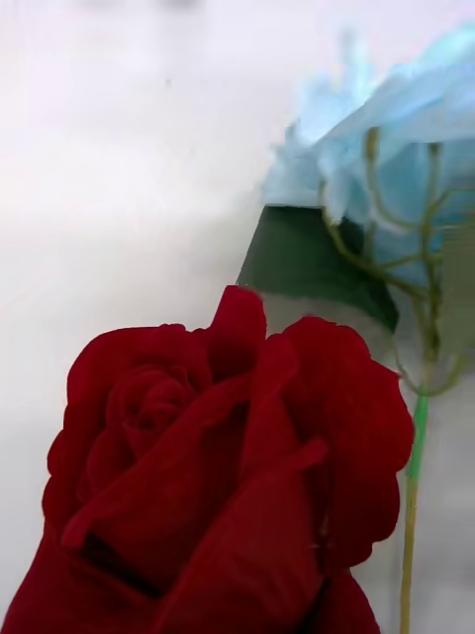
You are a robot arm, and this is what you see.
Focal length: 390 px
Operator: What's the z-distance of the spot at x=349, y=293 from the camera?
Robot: 15.7 cm
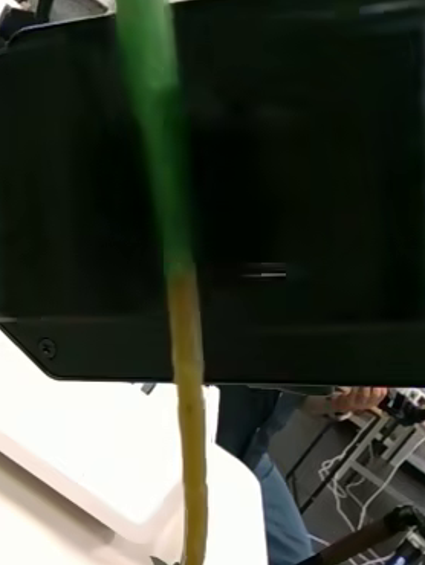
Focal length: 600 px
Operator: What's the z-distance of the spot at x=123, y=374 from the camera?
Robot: 11.0 cm
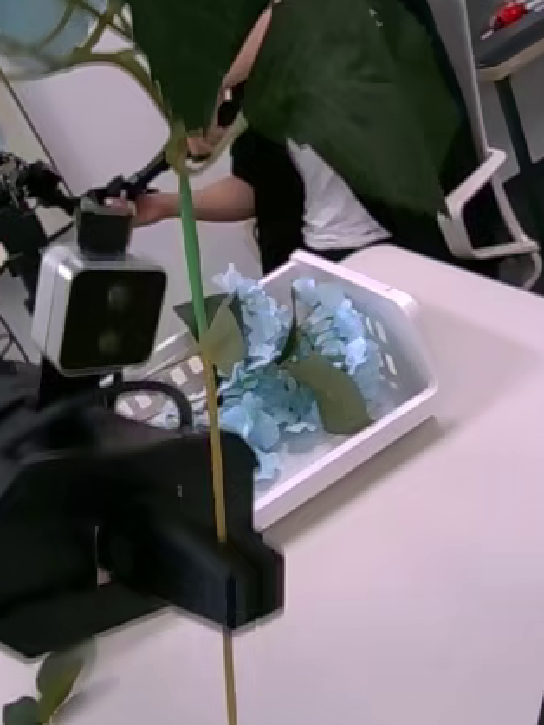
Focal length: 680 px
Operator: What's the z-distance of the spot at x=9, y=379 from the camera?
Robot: 29.7 cm
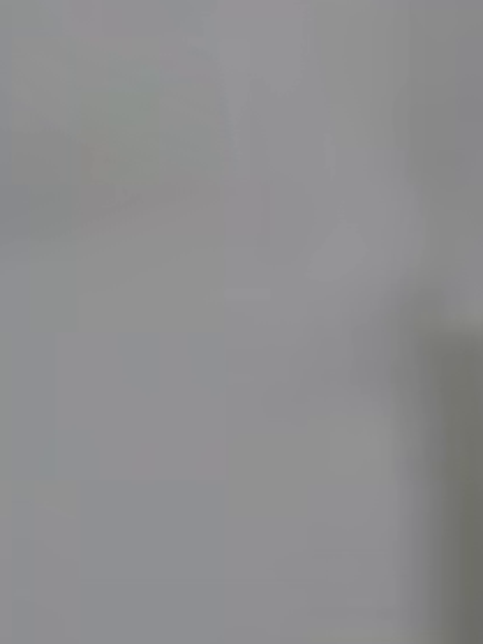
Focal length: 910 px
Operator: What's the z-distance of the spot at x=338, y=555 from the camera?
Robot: 24.8 cm
